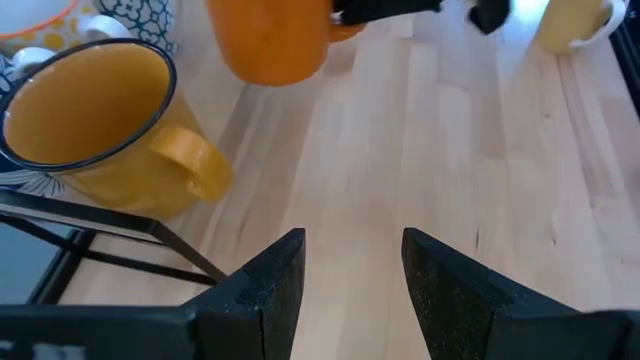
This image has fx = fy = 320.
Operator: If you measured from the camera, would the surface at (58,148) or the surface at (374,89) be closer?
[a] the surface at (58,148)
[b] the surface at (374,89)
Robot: [a]
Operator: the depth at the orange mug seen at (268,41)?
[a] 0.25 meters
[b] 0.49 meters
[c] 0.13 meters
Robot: [a]
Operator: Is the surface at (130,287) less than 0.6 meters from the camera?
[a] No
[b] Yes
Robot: [b]
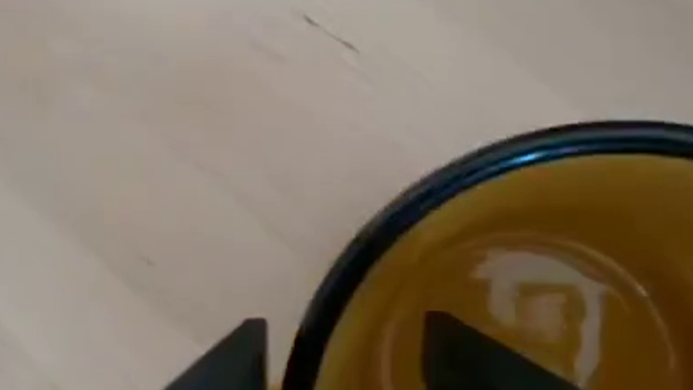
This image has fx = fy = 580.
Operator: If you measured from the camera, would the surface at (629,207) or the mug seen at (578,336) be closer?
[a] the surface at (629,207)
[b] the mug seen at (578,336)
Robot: [a]
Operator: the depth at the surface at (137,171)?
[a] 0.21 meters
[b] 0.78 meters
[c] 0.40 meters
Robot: [a]
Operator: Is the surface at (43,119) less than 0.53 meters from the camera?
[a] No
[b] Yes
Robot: [b]
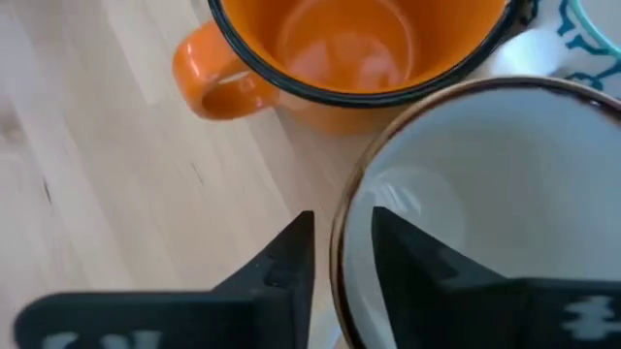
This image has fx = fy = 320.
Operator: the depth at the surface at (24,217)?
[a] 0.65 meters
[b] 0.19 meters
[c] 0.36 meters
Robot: [c]
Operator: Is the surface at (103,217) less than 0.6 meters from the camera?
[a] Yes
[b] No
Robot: [a]
